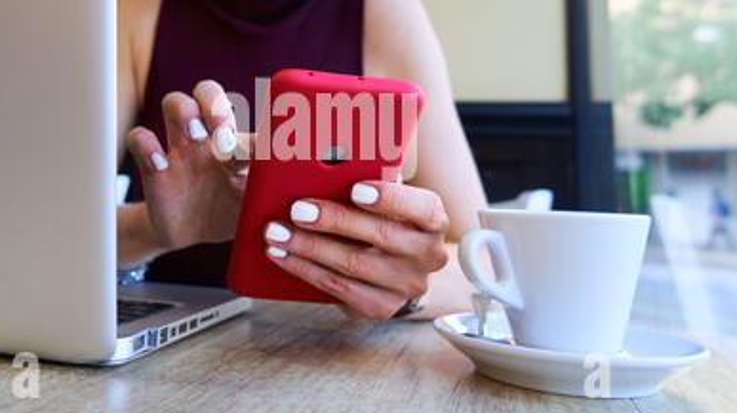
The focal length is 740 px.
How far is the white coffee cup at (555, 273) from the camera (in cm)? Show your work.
Opposite edges: (459, 259), (643, 259)
Physical size: about 10.3 cm
Apparent size = 643 - 459 = 184 px
Depth = focal length * physical size / apparent size = 740 * 10.3 / 184 = 41.4 cm
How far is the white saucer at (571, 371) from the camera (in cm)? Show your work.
Opposite edges: (435, 329), (709, 352)
Physical size: about 14.5 cm
Apparent size = sqrt((709 - 435)^2 + (352 - 329)^2) = 275 px
Depth = focal length * physical size / apparent size = 740 * 14.5 / 275 = 39.0 cm
